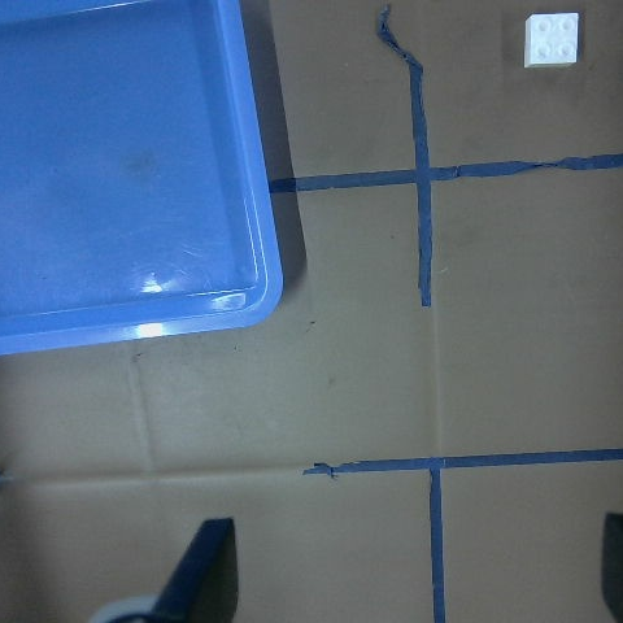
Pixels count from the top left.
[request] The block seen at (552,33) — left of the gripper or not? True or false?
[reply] False.
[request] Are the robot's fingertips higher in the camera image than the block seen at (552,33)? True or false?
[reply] False.
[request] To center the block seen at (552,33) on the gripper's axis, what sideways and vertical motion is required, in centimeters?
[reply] 10.9 to the right, 21.7 up
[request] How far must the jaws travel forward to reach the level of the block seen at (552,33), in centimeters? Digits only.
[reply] 27.2
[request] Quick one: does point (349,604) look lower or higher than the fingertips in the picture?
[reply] Lower.
